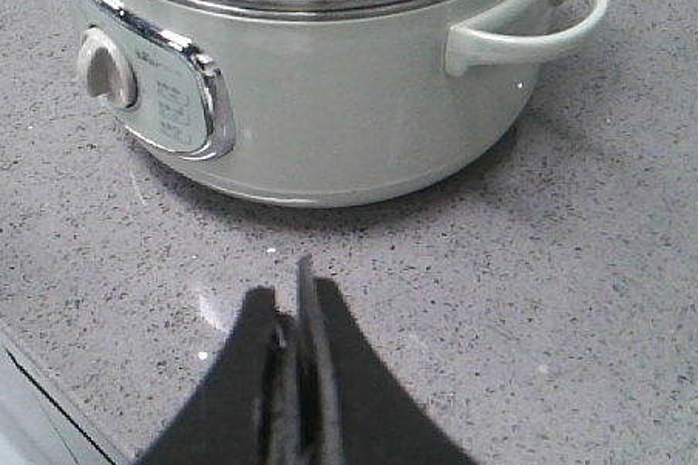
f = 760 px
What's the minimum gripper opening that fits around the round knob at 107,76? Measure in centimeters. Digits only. 3.5
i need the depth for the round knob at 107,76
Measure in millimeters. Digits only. 350
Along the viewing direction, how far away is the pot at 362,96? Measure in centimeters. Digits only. 31.4
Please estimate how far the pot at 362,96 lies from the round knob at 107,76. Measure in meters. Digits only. 0.119
